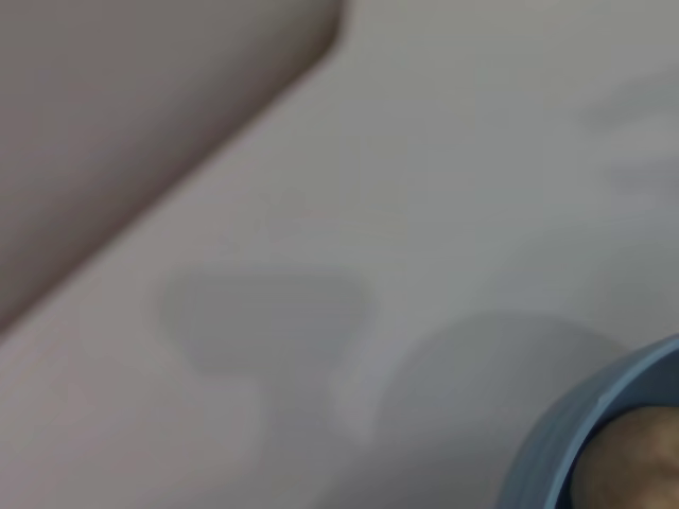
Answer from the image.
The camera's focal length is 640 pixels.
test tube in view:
false
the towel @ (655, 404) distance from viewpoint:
not in frame
